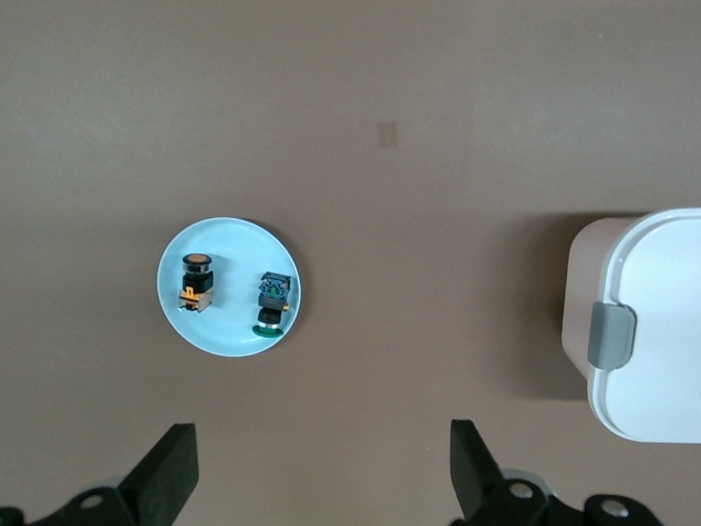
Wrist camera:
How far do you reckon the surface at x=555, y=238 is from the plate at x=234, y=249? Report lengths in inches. 16.1 inches
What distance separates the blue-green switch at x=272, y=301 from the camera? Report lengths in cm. 53.7 centimeters
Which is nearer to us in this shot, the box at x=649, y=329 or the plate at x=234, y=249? The box
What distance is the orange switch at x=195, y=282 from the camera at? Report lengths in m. 0.526 meters
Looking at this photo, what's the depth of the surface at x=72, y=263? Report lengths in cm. 56.9 centimeters
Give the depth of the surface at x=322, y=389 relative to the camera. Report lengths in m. 0.594 meters
